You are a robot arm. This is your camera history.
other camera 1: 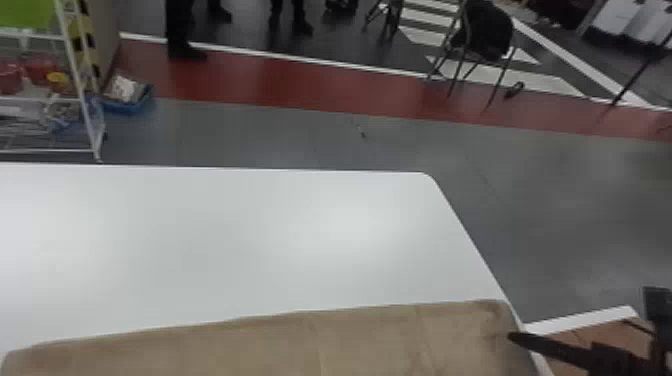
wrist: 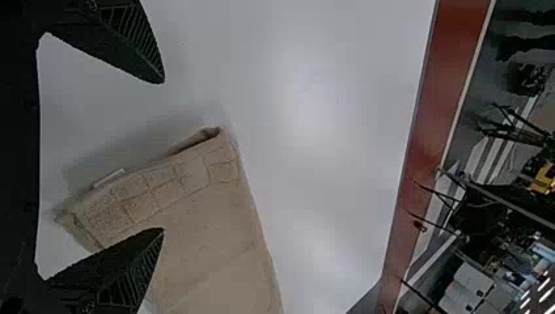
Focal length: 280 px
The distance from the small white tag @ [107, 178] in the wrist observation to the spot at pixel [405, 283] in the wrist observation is 5.41 m.
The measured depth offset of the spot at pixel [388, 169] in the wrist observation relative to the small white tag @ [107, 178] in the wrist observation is 0.35 m.
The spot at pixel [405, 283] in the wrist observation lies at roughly 4.68 m from the camera.
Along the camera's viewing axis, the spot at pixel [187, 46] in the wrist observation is 0.24 m out.
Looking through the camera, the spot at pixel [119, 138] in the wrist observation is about 0.24 m away.
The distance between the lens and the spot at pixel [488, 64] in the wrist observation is 2.79 m.
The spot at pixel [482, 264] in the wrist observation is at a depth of 6.74 m.
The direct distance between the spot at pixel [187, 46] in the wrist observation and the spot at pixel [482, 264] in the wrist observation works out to 8.63 m.
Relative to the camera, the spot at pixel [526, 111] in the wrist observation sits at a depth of 4.54 m.
